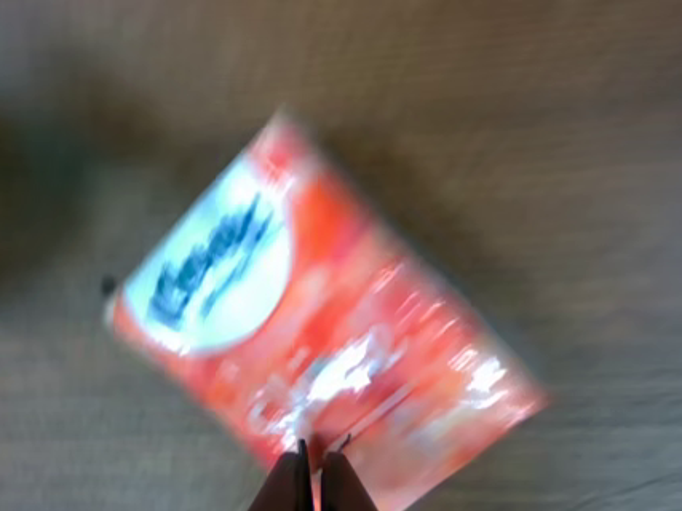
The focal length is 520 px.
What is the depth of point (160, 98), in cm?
12.0
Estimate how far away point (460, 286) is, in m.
0.122
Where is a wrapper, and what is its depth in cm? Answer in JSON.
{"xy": [283, 304], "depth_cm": 9.5}
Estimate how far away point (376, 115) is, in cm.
11.6
